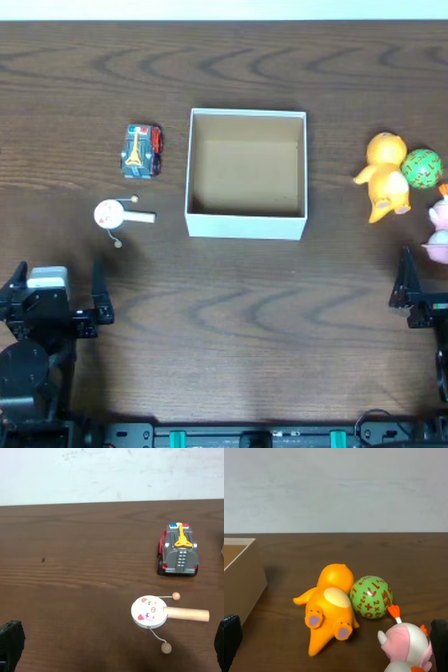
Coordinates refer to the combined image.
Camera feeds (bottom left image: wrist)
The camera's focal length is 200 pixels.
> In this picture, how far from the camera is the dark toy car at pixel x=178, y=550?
Roughly 29.9 cm.
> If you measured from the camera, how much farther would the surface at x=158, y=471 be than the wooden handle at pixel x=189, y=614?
Roughly 27.9 cm.
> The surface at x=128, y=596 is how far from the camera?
Roughly 31.6 cm.
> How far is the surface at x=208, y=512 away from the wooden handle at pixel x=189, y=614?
Roughly 34.5 cm.
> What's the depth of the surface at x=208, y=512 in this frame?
Roughly 51.3 cm.
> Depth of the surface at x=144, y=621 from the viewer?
Roughly 26.9 cm.
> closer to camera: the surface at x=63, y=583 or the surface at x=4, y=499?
The surface at x=63, y=583.
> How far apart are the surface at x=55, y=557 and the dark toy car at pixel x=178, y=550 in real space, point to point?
Roughly 24.3 cm.
